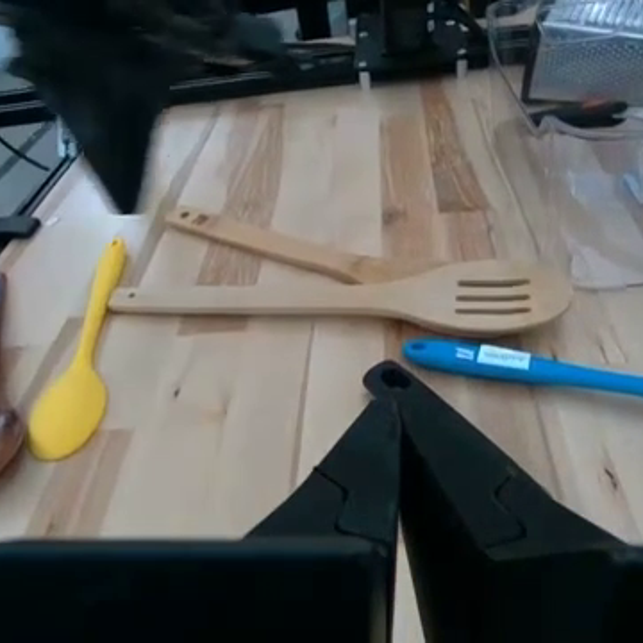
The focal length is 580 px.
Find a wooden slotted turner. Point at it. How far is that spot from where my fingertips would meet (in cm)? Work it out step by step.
Where the fingertips would meet: pixel (398, 422), depth ~ 10.9 cm
Wooden slotted turner: pixel (481, 297), depth ~ 34.5 cm
Forward = object depth - fingertip depth = 34.5 - 10.9 = 23.6 cm
Right of the fingertips ~ 7.2 cm
Down from the fingertips ~ -3.4 cm
Total distance = sqrt(forward**2 + right**2 + down**2) = sqrt(23.6**2 + 7.2**2 + (-3.4)**2) = 24.9 cm
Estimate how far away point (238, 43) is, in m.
0.287
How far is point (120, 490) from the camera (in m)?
0.294
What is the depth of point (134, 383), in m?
0.349
